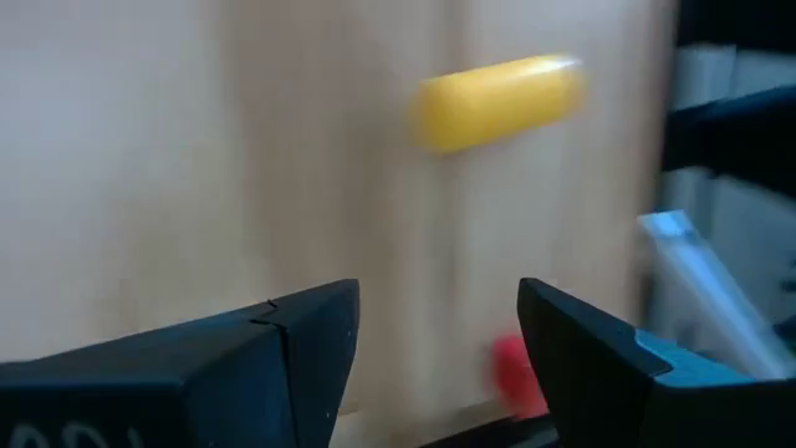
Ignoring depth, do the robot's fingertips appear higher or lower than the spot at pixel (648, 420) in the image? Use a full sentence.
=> In the image, the robot's fingertips appear higher than the spot at pixel (648, 420).
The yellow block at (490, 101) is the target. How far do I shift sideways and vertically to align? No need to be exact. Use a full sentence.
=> The alignment correction needed for the yellow block at (490, 101) in the gripper's own frame is 2 cm right and 5 cm up.
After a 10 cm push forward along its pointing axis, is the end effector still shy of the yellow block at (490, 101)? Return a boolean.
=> False
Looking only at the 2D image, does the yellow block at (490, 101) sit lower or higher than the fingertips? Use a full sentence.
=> In the 2D image, the yellow block at (490, 101) appears higher than the fingertips.
